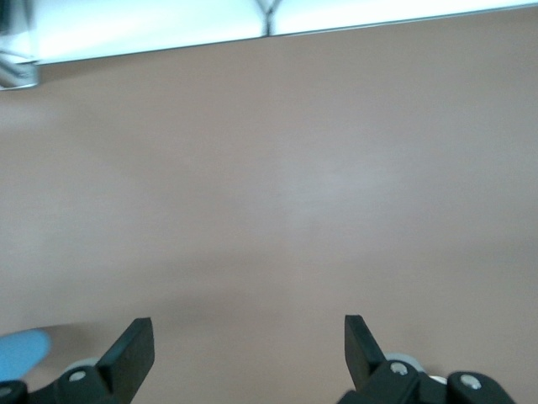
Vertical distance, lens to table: 56 cm.
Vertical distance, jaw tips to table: 39 cm.
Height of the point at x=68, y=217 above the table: 0 cm.
